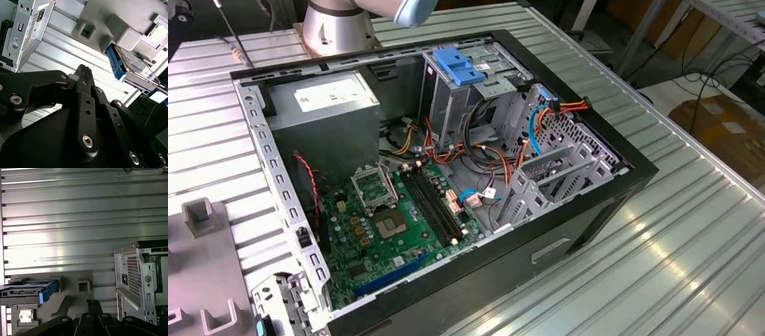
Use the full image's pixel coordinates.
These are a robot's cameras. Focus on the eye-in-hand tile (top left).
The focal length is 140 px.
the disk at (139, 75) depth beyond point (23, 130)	168 mm
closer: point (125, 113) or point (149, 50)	Point (125, 113)
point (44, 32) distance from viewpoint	334 mm
